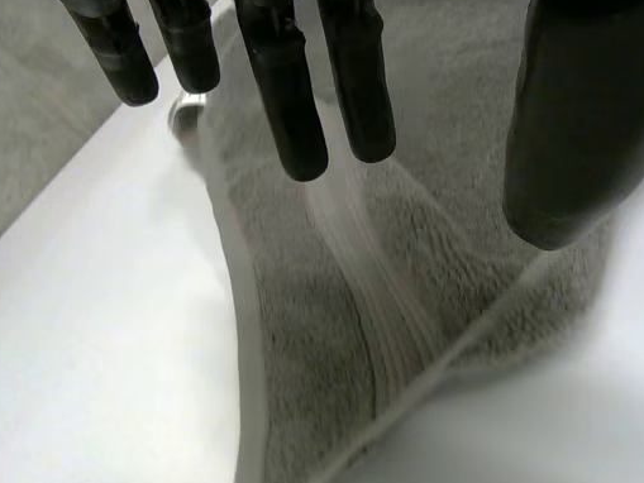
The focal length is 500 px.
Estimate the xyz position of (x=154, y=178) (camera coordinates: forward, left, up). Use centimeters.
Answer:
(47.3, 15.6, 5.9)

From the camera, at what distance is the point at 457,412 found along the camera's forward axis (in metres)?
0.174

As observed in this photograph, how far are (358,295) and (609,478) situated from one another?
0.355ft

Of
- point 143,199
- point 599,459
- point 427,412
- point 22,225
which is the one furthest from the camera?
point 22,225

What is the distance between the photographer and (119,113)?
0.700m

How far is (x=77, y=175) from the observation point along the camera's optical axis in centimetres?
62.1

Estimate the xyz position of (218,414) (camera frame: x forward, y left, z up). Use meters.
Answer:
(0.240, 0.049, -0.082)

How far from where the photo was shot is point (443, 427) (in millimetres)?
174

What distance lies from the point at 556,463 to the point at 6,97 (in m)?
0.710

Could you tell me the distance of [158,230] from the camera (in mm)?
396

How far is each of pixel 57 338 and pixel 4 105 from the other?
0.398 meters

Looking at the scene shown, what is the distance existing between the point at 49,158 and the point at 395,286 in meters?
0.620

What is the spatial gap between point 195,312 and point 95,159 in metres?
0.406

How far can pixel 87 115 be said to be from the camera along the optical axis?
0.696 m

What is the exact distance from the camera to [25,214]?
640 millimetres

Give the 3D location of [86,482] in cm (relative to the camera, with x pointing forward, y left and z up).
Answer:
(26.2, 12.1, -12.4)

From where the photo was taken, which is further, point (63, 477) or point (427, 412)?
point (63, 477)

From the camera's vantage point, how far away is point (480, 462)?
0.162 metres

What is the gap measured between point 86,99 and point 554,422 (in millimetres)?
713

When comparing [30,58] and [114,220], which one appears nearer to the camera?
[114,220]

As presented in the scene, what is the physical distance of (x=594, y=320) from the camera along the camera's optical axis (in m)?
0.172

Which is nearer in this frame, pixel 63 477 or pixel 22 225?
pixel 63 477

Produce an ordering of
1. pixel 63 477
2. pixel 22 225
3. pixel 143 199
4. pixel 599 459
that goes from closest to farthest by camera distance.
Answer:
pixel 599 459 < pixel 63 477 < pixel 143 199 < pixel 22 225
